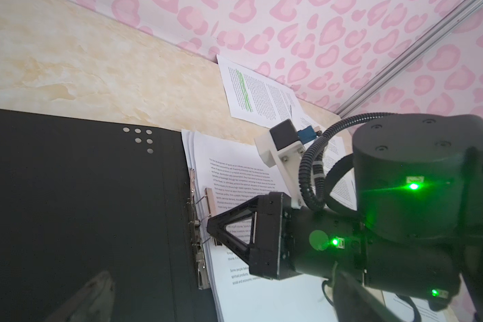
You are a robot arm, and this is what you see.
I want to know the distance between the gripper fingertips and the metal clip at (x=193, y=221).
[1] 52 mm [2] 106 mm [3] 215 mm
[3]
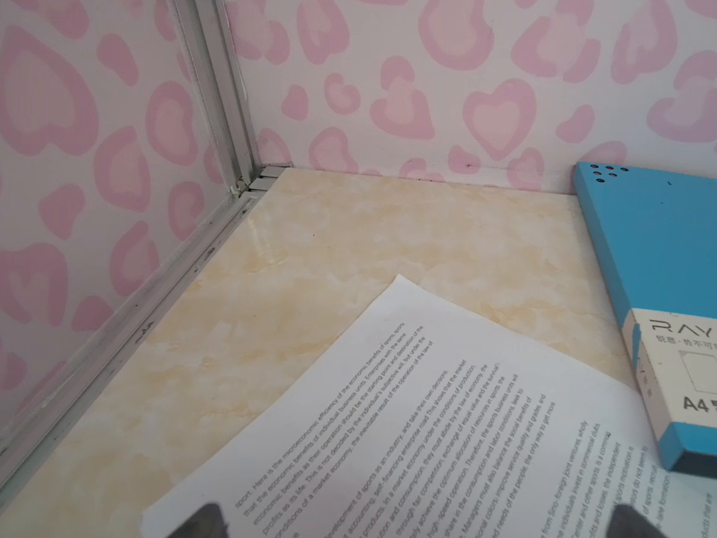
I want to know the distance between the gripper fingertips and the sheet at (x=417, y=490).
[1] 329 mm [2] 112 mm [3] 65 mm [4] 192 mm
[2]
